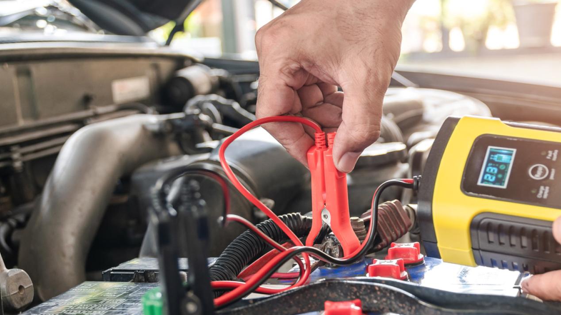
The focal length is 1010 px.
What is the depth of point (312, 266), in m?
0.713
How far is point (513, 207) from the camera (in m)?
0.636
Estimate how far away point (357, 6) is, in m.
0.750
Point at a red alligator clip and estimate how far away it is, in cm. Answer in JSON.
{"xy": [329, 194], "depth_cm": 71.9}
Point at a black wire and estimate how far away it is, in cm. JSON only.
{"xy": [325, 255], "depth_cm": 68.0}
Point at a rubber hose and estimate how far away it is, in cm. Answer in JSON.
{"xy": [257, 245], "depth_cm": 73.7}
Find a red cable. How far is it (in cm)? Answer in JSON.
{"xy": [264, 209], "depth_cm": 71.3}
